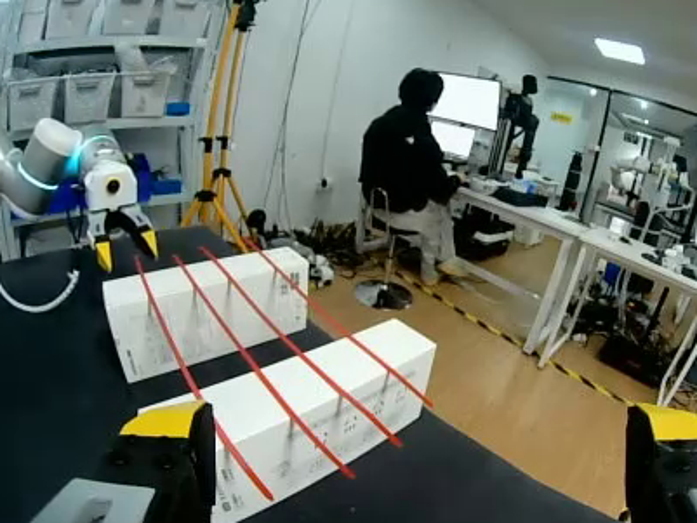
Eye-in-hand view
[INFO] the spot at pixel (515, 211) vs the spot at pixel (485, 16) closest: the spot at pixel (515, 211)
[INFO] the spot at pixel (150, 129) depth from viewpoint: 2.0 m
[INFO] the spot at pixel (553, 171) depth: 5.1 m
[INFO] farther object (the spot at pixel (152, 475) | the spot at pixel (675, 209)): the spot at pixel (675, 209)
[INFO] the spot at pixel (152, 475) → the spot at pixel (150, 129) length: 2.4 m
